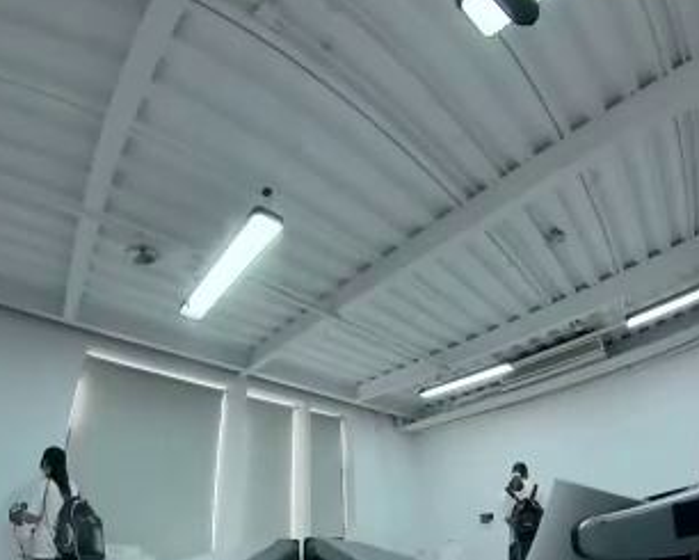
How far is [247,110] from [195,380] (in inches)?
123.16

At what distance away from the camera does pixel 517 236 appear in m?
2.841

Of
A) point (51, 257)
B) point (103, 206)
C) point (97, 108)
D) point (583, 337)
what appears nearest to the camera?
point (97, 108)

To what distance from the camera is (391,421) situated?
5575mm

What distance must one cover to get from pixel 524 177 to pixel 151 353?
392.3 centimetres

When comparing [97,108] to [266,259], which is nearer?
[97,108]

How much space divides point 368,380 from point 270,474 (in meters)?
2.010

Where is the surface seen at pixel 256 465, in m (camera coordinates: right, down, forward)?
(-1.130, 2.265, 3.722)

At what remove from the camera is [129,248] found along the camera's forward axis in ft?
6.425

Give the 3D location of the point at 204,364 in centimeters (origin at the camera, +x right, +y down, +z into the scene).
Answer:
(-179.7, 99.8, 393.4)

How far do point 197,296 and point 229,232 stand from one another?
54.2 cm

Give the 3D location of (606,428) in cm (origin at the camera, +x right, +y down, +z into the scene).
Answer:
(350.6, 174.7, 383.9)

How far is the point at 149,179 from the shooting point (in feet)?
6.862

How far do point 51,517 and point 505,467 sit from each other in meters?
5.489

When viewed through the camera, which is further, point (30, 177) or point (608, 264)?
point (608, 264)

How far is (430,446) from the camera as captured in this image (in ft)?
17.244

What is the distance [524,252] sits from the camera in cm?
300.0

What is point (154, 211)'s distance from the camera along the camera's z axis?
7.538 ft

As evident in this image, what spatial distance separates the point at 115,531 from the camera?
2.254m

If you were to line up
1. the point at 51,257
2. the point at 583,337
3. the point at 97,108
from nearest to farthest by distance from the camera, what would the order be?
the point at 97,108
the point at 51,257
the point at 583,337

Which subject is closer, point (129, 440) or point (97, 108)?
point (97, 108)

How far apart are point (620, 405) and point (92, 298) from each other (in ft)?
21.100

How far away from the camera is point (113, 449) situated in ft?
8.842
